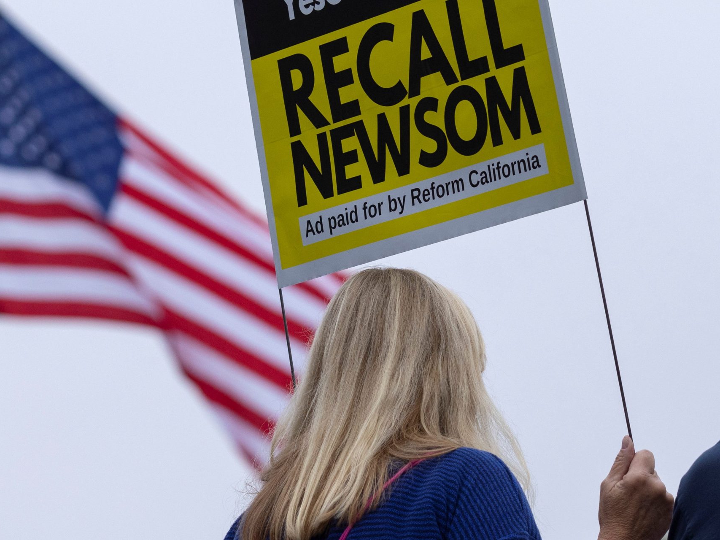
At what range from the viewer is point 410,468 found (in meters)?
3.43

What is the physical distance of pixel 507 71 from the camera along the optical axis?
4613mm

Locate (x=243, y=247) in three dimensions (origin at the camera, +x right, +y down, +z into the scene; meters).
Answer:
(-0.60, -0.12, 10.48)

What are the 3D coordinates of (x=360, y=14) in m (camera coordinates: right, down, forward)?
(0.00, -0.63, 4.99)

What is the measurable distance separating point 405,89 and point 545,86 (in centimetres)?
41

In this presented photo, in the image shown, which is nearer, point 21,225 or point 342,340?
point 342,340

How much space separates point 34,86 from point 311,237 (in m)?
5.57

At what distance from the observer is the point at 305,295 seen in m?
10.5

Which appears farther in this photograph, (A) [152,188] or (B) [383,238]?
(A) [152,188]

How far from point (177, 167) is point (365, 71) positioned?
560 cm

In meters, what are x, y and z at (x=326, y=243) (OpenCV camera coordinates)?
(-0.08, -0.06, 4.87)

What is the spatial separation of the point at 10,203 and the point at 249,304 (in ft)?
4.49

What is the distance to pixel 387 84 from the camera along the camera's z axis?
190 inches

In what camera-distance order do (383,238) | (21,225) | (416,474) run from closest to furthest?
(416,474) → (383,238) → (21,225)

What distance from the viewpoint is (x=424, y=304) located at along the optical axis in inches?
155

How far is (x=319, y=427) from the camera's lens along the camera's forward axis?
3.68m

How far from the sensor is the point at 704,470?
3110mm

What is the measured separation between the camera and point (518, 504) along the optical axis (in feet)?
11.1

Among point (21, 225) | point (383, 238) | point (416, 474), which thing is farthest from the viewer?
point (21, 225)

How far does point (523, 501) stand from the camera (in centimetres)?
341

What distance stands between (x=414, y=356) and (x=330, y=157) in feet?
3.99

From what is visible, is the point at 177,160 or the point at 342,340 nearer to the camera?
the point at 342,340

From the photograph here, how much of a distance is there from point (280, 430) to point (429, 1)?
126 cm
